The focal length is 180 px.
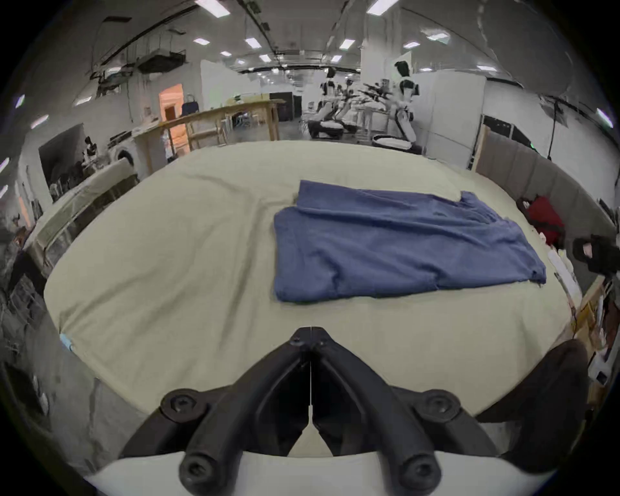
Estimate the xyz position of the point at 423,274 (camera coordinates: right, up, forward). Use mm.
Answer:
(151, -35, 216)

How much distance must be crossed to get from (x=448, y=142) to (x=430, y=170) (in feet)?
8.394

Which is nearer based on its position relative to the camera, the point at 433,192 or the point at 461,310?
the point at 461,310

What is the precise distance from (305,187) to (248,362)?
325 millimetres

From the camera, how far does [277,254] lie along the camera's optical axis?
0.246 m

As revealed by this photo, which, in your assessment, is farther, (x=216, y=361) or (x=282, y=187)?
(x=282, y=187)

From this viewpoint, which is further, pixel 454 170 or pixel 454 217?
pixel 454 170

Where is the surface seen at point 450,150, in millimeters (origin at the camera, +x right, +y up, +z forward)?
(2218, 1562, 2080)

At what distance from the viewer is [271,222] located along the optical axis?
30.4 centimetres

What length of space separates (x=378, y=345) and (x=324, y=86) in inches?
156.54

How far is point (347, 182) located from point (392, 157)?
1.622 ft

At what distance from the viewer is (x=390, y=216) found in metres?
0.317

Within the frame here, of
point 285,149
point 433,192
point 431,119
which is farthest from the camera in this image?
point 431,119

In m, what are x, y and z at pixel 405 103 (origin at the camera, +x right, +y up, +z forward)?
(1.194, 1.832, 1.625)

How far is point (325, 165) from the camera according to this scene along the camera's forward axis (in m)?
0.561

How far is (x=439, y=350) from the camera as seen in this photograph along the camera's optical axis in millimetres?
146

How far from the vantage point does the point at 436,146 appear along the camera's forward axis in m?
2.344

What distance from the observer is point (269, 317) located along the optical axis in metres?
0.181

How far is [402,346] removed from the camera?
0.508 feet

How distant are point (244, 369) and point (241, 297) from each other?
0.083 m

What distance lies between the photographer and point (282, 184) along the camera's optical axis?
43.1 centimetres

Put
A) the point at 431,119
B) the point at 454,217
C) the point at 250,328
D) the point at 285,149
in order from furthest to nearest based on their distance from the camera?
the point at 431,119
the point at 285,149
the point at 454,217
the point at 250,328

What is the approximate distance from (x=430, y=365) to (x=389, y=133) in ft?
15.779
